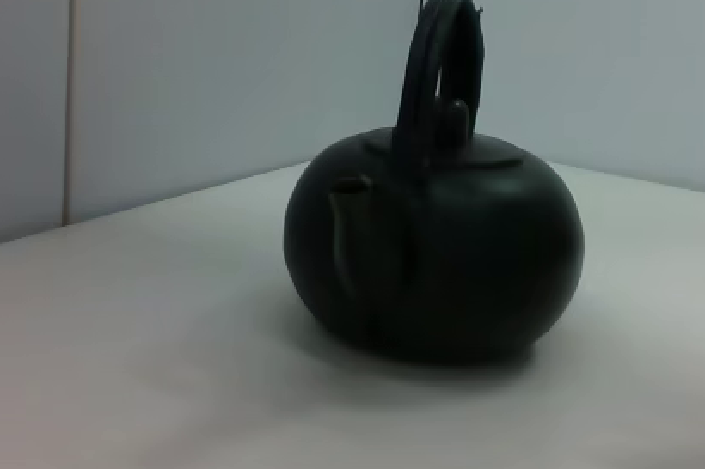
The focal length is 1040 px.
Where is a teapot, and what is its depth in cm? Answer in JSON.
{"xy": [434, 251], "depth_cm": 41.6}
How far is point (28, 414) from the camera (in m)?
0.378
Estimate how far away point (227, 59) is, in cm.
69.3
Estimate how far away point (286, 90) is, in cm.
75.7
